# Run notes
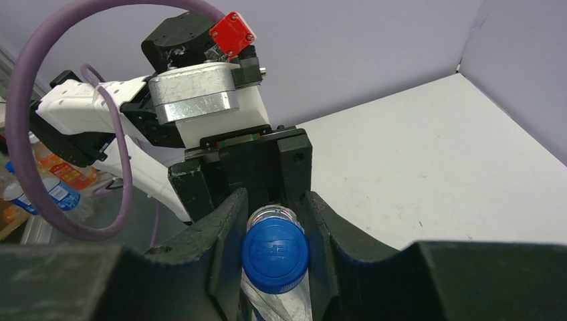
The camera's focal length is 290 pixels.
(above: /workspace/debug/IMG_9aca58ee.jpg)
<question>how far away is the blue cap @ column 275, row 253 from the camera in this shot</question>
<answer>11.1 centimeters.</answer>
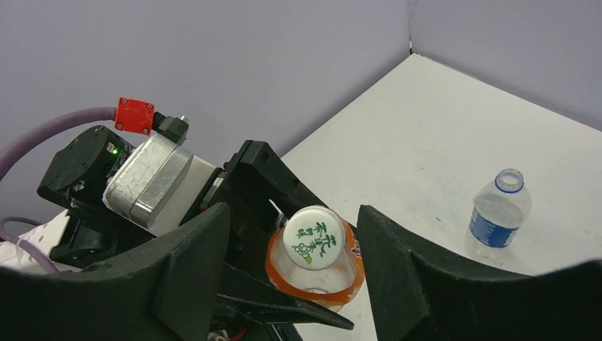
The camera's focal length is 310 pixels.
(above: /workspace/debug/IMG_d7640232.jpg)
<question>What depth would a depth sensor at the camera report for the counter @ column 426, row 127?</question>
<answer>73.7 centimeters.</answer>
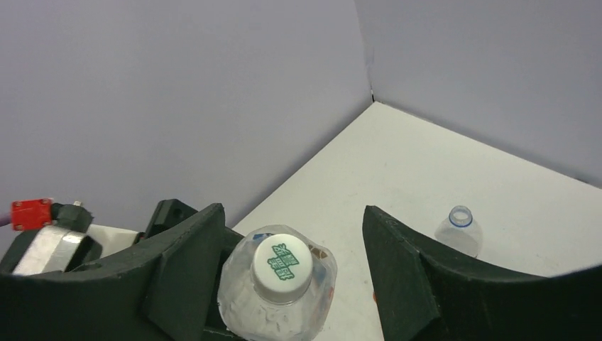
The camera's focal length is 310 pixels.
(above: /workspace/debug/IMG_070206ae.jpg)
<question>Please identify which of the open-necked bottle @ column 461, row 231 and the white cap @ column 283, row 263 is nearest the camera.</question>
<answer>The white cap.</answer>
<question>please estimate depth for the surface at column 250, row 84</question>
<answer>69.6 centimeters.</answer>
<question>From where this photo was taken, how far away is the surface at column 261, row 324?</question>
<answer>16.1 centimeters.</answer>
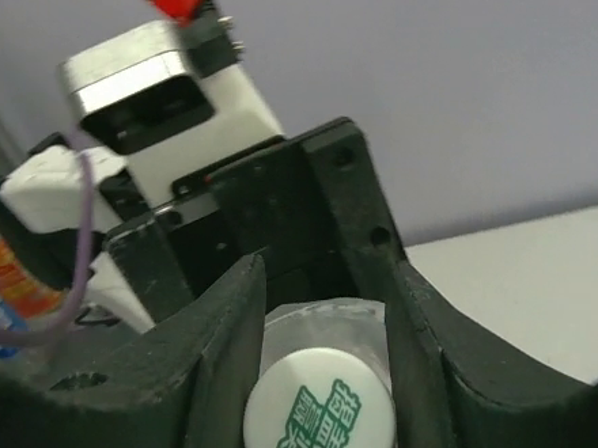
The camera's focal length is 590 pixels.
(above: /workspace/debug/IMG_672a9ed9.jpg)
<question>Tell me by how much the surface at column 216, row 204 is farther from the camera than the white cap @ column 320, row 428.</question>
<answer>12.0 centimeters.</answer>
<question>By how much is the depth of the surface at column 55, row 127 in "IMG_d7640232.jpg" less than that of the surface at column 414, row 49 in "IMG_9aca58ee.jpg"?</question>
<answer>53.9 centimeters.</answer>
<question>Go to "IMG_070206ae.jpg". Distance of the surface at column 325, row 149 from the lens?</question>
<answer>92.0 centimeters.</answer>
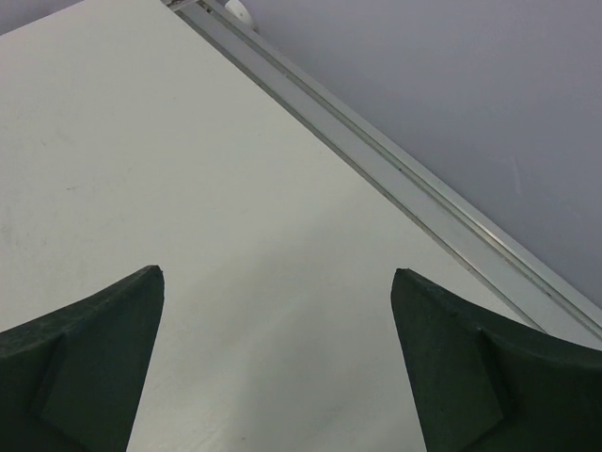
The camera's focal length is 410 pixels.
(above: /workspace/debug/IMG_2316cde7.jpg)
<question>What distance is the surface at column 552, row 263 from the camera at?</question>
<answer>30.5 centimeters.</answer>
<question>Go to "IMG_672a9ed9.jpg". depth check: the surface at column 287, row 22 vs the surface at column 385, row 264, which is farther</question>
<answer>The surface at column 287, row 22.</answer>
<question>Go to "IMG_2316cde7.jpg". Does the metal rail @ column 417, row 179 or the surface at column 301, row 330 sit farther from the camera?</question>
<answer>The metal rail @ column 417, row 179.</answer>
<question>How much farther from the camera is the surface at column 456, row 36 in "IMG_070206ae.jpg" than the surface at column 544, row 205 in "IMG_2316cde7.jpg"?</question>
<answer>34.7 centimeters.</answer>
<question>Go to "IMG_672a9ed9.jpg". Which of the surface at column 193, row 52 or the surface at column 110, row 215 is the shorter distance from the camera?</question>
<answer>The surface at column 193, row 52.</answer>
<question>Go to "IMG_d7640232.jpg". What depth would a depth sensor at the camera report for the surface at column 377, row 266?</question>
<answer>11.1 centimeters.</answer>
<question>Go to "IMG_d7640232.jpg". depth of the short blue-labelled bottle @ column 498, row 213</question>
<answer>41.9 centimeters.</answer>
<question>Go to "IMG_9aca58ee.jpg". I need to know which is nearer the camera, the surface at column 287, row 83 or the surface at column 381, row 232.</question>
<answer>The surface at column 381, row 232.</answer>
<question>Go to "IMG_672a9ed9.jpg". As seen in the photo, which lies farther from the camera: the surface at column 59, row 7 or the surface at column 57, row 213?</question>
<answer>The surface at column 59, row 7.</answer>
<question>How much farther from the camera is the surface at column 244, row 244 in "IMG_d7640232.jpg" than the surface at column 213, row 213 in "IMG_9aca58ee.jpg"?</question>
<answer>11.8 centimeters.</answer>
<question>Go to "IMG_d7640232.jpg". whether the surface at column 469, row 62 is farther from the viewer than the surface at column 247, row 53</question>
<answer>Yes.</answer>
